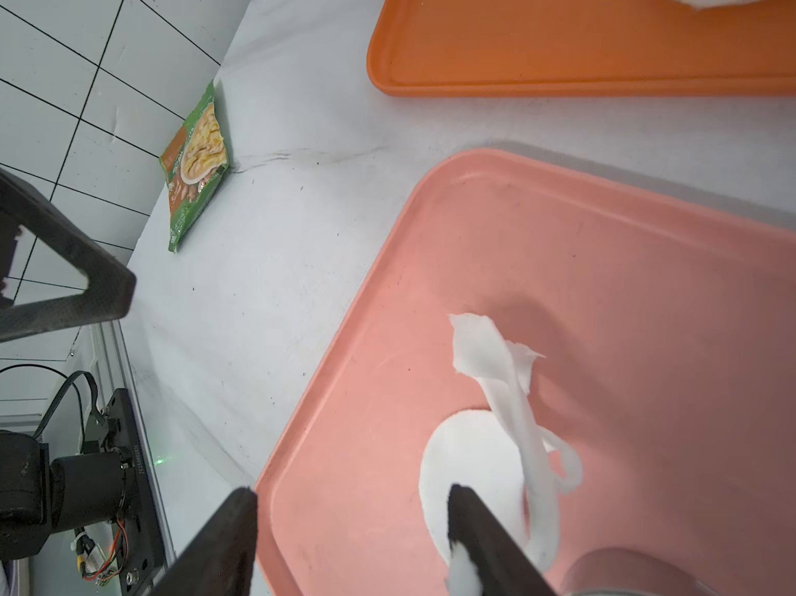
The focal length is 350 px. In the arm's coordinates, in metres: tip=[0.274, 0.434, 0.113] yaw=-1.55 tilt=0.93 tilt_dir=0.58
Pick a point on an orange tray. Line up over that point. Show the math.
Orange tray: pixel (446, 48)
Going straight down, the gripper lands at: (466, 470)
Error right in the picture: about 0.007 m (measured in the arm's xy plane; from this camera angle, the point appears left of the landing spot)
Error up in the picture: about 0.238 m
Picture right, in the arm's axes = (cos(yaw), sin(yaw)) = (cos(-1.55), sin(-1.55)) = (0.021, -1.000)
Picture up, in the arm's axes = (-sin(yaw), cos(yaw)) = (1.000, 0.021)
Move = error right * picture right + error up * picture up = 0.007 * (0.021, -1.000) + 0.238 * (1.000, 0.021) = (0.238, -0.002) m
Goal = tip + move = (0.274, 0.434) + (0.238, -0.002) = (0.512, 0.432) m
Length of the move = sqrt(0.238^2 + (-0.002)^2) = 0.238 m
Already lined up (within 0.02 m)? 0.238 >= 0.02, so no
